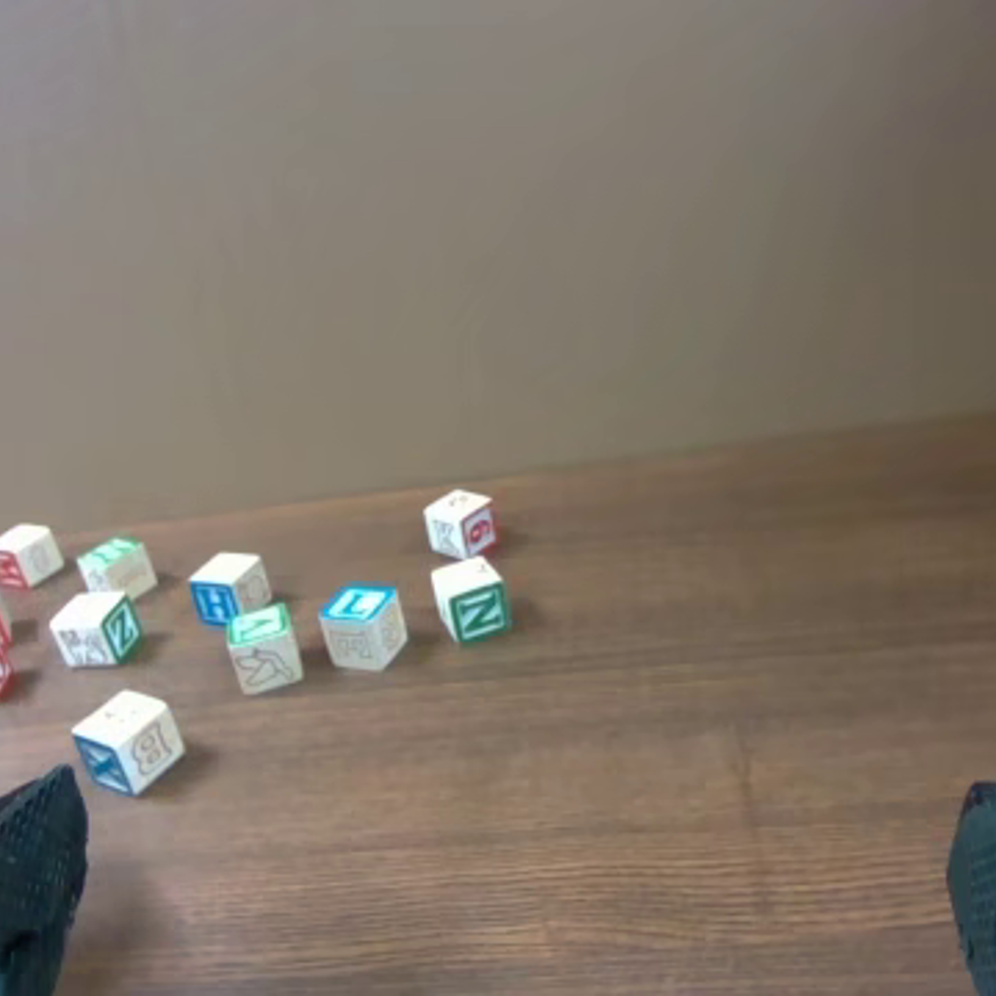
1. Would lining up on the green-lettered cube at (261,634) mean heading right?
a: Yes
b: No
b
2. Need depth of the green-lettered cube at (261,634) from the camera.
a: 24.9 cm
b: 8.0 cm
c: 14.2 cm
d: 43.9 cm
d
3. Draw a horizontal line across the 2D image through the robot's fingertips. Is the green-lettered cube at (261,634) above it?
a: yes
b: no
a
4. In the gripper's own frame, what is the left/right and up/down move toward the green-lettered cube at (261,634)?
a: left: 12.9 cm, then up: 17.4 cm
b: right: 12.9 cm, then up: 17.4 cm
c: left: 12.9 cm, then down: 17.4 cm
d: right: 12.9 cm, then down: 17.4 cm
c
